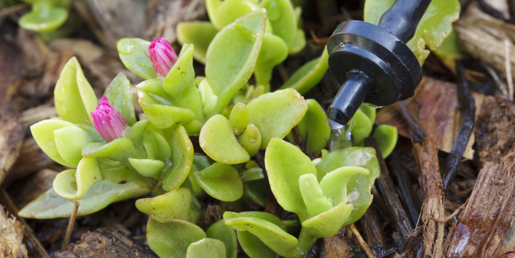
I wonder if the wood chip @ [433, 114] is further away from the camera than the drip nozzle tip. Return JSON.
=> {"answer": true}
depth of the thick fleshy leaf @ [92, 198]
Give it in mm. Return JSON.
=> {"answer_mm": 101}
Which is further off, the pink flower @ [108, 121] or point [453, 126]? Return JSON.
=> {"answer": "point [453, 126]"}
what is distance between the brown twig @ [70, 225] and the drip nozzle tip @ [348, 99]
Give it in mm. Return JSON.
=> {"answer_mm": 54}
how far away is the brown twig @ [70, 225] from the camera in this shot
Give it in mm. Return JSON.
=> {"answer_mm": 102}
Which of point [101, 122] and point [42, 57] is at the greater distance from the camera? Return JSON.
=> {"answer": "point [42, 57]"}
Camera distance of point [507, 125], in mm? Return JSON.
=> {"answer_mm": 109}
